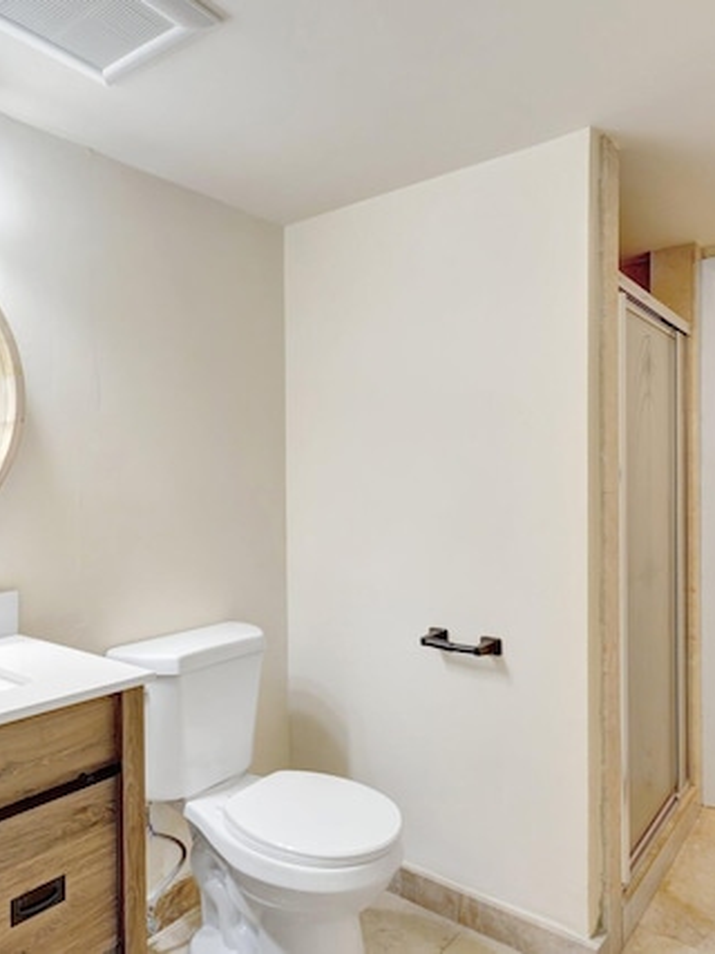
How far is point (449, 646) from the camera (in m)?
1.98
